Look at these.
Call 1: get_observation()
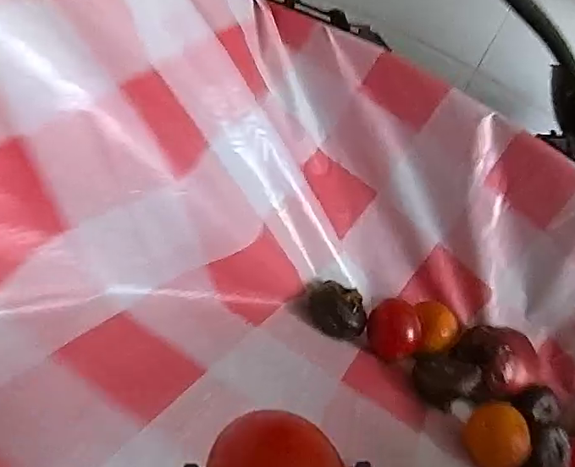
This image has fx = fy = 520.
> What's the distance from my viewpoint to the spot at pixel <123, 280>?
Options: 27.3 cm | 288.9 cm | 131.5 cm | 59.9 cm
27.3 cm
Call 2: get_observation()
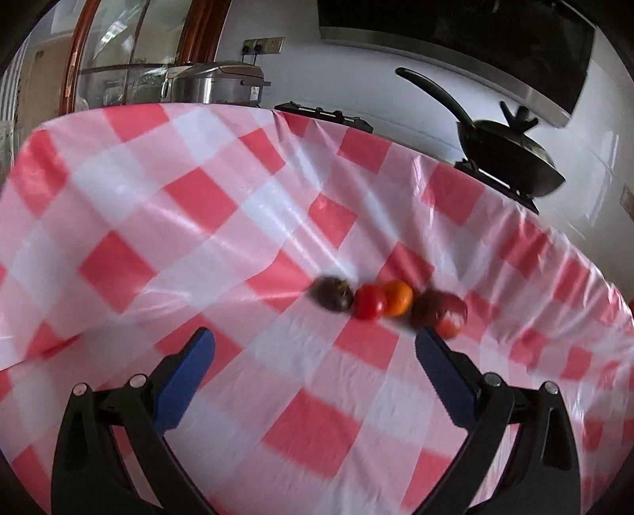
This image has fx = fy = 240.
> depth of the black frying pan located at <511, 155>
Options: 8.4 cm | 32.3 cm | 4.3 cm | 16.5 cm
32.3 cm
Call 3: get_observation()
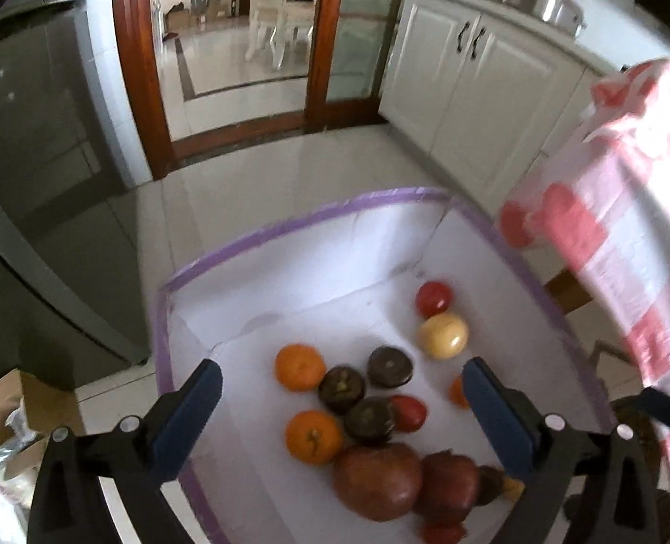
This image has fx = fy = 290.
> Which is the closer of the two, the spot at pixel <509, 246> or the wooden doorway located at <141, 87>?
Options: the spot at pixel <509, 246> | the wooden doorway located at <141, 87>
the spot at pixel <509, 246>
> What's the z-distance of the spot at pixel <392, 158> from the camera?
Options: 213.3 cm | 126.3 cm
126.3 cm
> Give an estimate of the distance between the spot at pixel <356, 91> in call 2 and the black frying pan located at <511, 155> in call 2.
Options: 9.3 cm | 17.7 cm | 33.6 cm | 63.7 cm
63.7 cm
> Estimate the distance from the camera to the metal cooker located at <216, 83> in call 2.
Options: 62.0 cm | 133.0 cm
62.0 cm
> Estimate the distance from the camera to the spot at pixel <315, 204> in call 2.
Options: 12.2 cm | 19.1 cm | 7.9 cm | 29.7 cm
29.7 cm
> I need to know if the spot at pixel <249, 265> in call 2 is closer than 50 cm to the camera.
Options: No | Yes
Yes
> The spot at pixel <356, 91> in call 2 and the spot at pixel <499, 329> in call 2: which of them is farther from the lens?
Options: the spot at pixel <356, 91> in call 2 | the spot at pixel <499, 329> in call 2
the spot at pixel <356, 91> in call 2
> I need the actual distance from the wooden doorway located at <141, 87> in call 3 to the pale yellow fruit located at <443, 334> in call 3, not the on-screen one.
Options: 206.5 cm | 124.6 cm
124.6 cm
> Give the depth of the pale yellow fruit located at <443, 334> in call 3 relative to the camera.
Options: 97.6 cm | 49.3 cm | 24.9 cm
24.9 cm
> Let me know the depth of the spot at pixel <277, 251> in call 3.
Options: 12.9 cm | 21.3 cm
21.3 cm
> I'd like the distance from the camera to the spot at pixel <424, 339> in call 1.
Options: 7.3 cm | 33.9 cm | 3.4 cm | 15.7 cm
33.9 cm
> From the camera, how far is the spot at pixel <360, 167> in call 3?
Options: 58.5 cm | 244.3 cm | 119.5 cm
119.5 cm
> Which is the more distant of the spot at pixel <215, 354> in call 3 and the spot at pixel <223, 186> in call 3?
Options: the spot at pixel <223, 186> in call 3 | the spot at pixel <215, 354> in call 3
the spot at pixel <223, 186> in call 3
